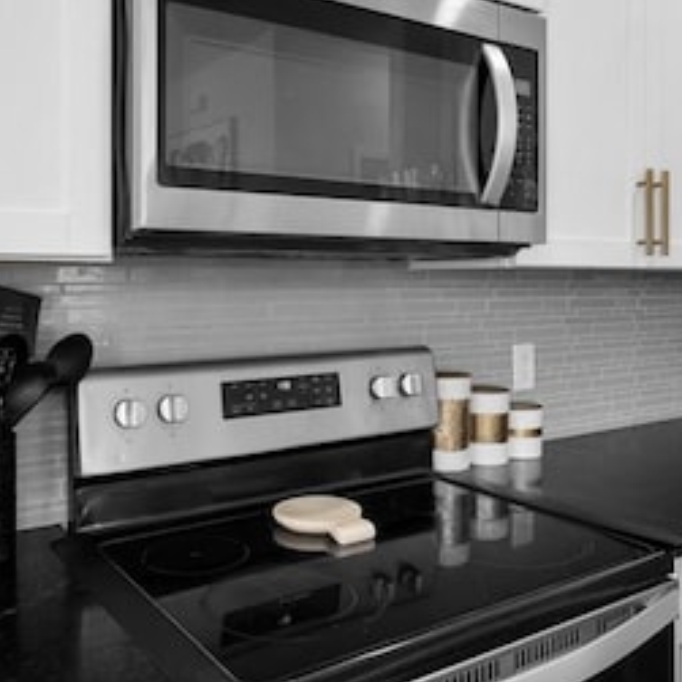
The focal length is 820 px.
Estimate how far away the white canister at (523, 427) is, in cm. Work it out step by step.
Edges: (525, 401), (525, 460)
Physical size ~ 13.0 cm
Apparent size = 460 - 401 = 59 px
Distance from the camera = focal length * physical size / apparent size = 820 * 13.0 / 59 = 180.7 cm
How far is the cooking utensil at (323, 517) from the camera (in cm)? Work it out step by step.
Edges: (271, 508), (376, 535)
Physical size ~ 17.4 cm
Apparent size = sqrt((376 - 271)**2 + (535 - 508)**2) = 108 px
Distance from the camera = focal length * physical size / apparent size = 820 * 17.4 / 108 = 132.1 cm
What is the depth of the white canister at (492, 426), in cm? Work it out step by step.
Edges: (490, 386), (487, 467)
Physical size ~ 17.1 cm
Apparent size = sqrt((490 - 487)**2 + (467 - 386)**2) = 81 px
Distance from the camera = focal length * physical size / apparent size = 820 * 17.1 / 81 = 173.1 cm
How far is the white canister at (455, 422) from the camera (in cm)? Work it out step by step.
Edges: (454, 371), (451, 472)
Physical size ~ 20.7 cm
Apparent size = sqrt((454 - 451)**2 + (472 - 371)**2) = 101 px
Distance from the camera = focal length * physical size / apparent size = 820 * 20.7 / 101 = 168.1 cm
